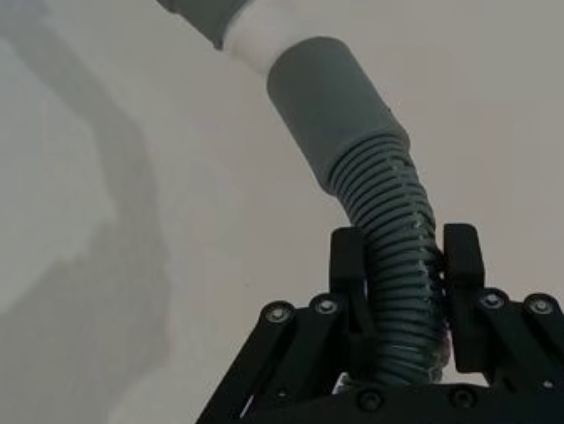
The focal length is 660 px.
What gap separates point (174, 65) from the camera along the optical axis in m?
0.360

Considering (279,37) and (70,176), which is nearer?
(279,37)

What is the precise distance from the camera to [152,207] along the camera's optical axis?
12.45 inches

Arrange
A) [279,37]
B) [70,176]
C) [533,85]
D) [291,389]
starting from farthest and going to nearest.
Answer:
[533,85] → [70,176] → [279,37] → [291,389]

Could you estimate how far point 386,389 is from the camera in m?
0.123

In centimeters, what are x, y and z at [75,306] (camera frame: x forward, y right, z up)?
(27.5, -8.0, -3.7)

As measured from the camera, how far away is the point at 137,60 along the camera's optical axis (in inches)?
13.54

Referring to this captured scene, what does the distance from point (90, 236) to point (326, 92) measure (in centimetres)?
15.2

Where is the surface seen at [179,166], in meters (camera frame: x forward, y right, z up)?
(0.336, -0.050, 0.023)

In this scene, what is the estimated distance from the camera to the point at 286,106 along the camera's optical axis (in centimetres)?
18.2

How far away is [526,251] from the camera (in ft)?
1.389

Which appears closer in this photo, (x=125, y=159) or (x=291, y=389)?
(x=291, y=389)

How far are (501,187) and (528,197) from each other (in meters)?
0.019

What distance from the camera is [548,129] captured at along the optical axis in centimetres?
40.8

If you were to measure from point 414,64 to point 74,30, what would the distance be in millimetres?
218

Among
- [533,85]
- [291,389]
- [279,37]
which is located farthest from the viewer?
[533,85]

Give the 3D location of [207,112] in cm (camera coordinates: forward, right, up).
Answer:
(36.2, -3.9, 5.4)

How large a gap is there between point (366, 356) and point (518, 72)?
320 millimetres

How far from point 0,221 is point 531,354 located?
20.9cm

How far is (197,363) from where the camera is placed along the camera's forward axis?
30.1 cm

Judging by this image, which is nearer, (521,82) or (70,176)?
(70,176)

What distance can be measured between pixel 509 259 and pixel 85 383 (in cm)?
28.3

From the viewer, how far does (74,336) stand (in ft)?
0.884
